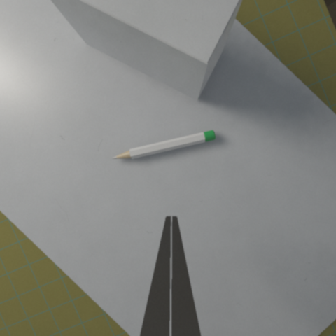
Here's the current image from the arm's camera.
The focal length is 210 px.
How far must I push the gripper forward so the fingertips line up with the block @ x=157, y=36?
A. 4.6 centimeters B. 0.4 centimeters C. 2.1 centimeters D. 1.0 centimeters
A
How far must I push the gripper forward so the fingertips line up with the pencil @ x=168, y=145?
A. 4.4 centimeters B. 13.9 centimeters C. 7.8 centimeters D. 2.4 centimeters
C
